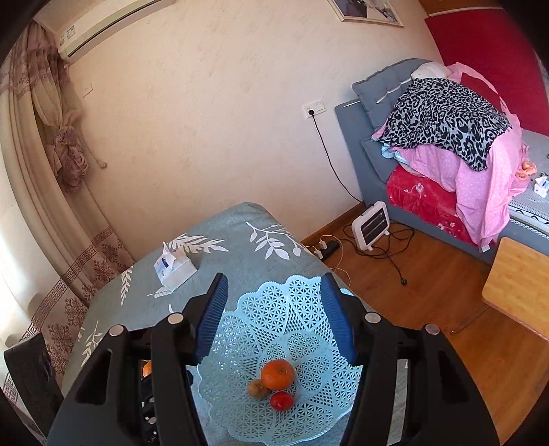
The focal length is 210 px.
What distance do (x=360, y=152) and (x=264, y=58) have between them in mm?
938

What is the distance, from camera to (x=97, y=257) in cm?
75.8

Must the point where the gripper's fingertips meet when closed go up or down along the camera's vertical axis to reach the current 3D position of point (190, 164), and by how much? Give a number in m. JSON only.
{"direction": "up", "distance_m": 0.398}

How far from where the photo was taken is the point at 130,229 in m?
1.133

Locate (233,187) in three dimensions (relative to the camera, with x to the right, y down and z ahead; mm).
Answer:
(-239, -232, 1287)

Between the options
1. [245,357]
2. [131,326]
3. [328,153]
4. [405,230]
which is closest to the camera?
[245,357]

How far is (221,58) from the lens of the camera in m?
0.986

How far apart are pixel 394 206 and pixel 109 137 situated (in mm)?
1908

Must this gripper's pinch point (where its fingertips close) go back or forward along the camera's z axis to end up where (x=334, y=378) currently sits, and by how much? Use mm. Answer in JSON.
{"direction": "forward", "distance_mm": 53}

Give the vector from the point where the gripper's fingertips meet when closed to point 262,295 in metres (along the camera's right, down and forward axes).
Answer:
(-0.015, 0.064, 0.163)

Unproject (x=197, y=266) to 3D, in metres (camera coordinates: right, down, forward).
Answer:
(-0.194, 0.108, 0.518)

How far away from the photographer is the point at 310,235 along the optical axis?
5.226 ft

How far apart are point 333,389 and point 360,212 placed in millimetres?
1636

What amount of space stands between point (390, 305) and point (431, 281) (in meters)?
0.279

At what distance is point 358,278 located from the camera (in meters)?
1.163

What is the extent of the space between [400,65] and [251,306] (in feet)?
6.726

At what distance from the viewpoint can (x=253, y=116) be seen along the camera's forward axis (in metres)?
1.183

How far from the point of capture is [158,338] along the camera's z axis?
63 mm

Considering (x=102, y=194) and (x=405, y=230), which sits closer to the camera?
(x=102, y=194)

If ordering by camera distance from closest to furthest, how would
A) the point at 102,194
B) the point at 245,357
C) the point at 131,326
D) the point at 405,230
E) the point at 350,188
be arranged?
1. the point at 245,357
2. the point at 131,326
3. the point at 102,194
4. the point at 405,230
5. the point at 350,188

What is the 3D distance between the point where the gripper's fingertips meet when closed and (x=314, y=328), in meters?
0.170

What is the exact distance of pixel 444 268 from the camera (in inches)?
34.87

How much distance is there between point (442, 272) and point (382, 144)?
88.2 cm

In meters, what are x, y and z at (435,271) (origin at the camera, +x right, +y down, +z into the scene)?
(0.920, 0.264, 0.908)

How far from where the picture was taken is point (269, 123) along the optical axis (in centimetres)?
123.0

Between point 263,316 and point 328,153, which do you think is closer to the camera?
point 263,316
